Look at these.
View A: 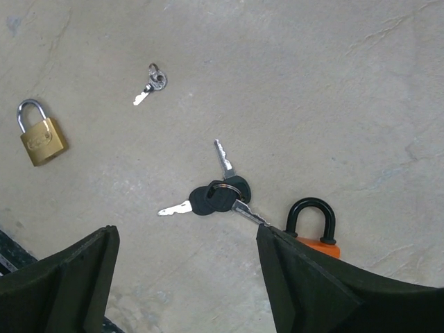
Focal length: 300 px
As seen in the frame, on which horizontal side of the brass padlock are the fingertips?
right
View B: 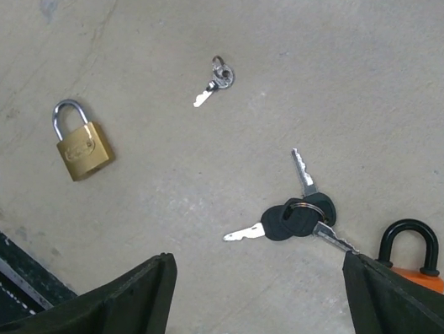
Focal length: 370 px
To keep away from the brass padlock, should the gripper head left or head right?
right
